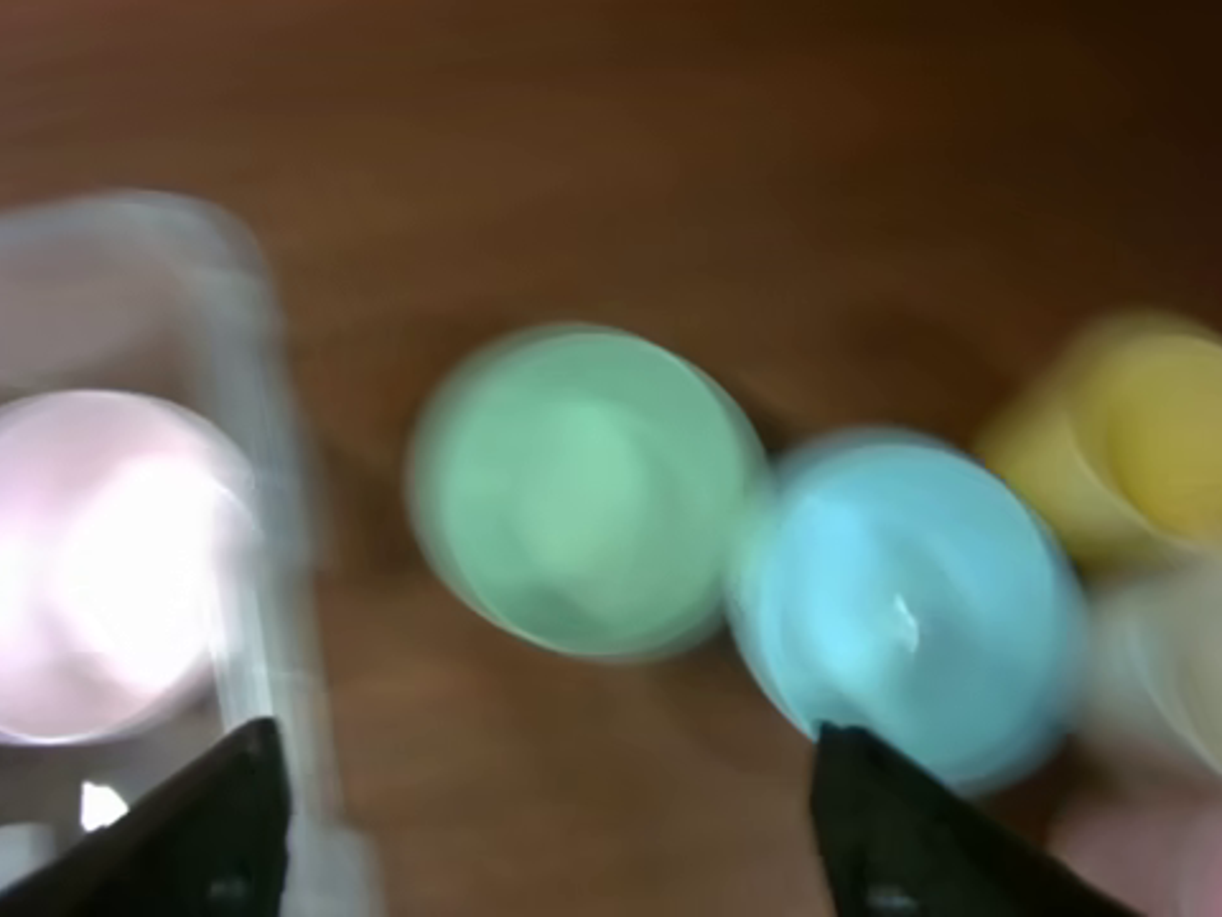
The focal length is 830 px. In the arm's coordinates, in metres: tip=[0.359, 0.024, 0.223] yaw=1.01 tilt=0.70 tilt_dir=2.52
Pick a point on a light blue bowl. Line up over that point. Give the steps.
Light blue bowl: at (902, 587)
Spot straight below the gripper: (537, 706)
Offset right in the image ≈ 0.149 m
Offset up in the image ≈ 0.049 m
Image right, in the arm's axes = (cos(yaw), sin(yaw)) = (cos(1.01), sin(1.01)) = (0.532, 0.847)
Image up, in the arm's axes = (-sin(yaw), cos(yaw)) = (-0.847, 0.532)
Move = offset right × image right + offset up × image up = 0.149 × (0.532, 0.847) + 0.049 × (-0.847, 0.532) = (0.038, 0.152) m
Target = tip + move = (0.359, 0.024) + (0.038, 0.152) = (0.397, 0.176) m
Length of the move = √(0.038² + 0.152²) = 0.157 m
Lined up already (within 0.02 m)? 0.157 ≥ 0.02, so no
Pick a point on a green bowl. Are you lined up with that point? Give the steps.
Green bowl: at (586, 459)
Spot straight below the gripper: (537, 706)
Offset right in the image ≈ 0.018 m
Offset up in the image ≈ 0.100 m
Image right, in the arm's axes = (cos(yaw), sin(yaw)) = (cos(1.01), sin(1.01)) = (0.532, 0.847)
Image up, in the arm's axes = (-sin(yaw), cos(yaw)) = (-0.847, 0.532)
Move = offset right × image right + offset up × image up = 0.018 × (0.532, 0.847) + 0.100 × (-0.847, 0.532) = (-0.075, 0.068) m
Target = tip + move = (0.359, 0.024) + (-0.075, 0.068) = (0.284, 0.092) m
Length of the move = √((-0.075)² + 0.068²) = 0.101 m
Lined up (within 0.02 m)? 0.101 ≥ 0.02, so no
